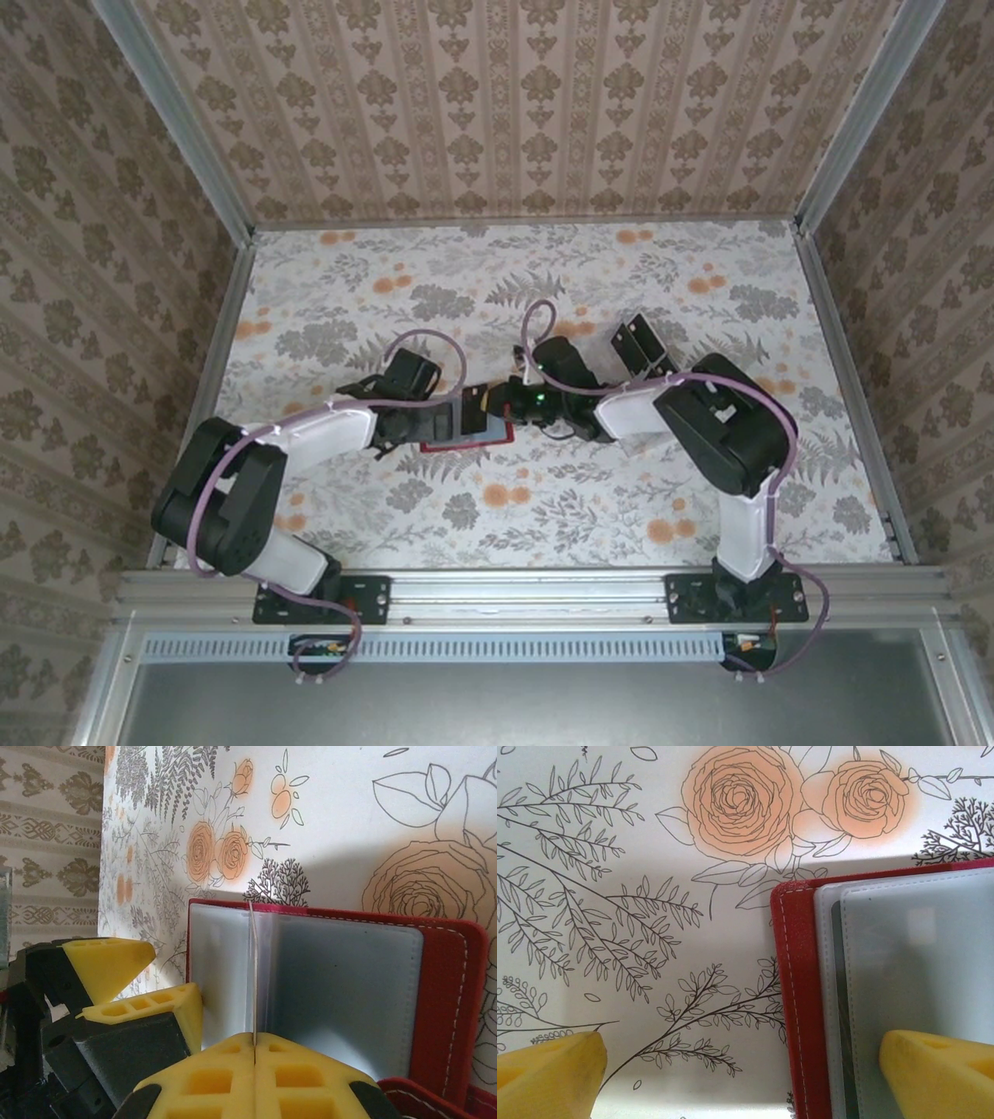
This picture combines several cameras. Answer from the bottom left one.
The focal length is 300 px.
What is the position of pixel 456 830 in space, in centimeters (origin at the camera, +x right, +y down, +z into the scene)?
(5.4, -2.7, 7.9)

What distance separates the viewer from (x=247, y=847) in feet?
0.509

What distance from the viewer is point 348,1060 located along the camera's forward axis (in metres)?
0.099

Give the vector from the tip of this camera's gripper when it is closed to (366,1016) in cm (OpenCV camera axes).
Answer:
(3.5, -0.9, 0.0)

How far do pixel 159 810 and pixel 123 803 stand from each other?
5.24 inches

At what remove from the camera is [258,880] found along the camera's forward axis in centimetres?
14.8

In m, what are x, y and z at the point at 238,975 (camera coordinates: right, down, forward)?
(-0.006, 0.020, 0.140)

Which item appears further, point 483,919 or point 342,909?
point 342,909

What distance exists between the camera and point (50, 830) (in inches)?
19.50

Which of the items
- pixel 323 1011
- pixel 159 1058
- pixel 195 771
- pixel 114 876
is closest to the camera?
pixel 323 1011

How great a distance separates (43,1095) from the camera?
121 millimetres

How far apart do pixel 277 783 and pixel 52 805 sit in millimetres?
506

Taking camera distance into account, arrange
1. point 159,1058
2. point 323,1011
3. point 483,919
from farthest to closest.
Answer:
point 159,1058
point 323,1011
point 483,919

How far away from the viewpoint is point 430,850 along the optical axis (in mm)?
84

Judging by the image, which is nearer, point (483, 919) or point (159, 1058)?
point (483, 919)

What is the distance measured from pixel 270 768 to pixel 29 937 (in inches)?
21.48

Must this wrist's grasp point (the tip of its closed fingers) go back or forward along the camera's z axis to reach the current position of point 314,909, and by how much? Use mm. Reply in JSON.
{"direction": "forward", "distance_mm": 19}

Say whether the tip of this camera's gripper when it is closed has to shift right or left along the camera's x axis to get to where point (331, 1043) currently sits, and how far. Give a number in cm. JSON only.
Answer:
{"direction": "right", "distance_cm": 2.7}

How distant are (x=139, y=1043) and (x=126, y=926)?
251 millimetres

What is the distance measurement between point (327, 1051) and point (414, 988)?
4.0 centimetres

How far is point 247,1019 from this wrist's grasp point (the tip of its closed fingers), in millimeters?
42

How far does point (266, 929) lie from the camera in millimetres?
130

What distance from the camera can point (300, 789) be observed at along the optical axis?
12.4cm

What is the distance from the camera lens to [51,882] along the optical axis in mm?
513

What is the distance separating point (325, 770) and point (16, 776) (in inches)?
21.37

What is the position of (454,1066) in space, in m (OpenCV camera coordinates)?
(0.051, 0.033, 0.075)

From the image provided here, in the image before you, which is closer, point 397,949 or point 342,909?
point 397,949
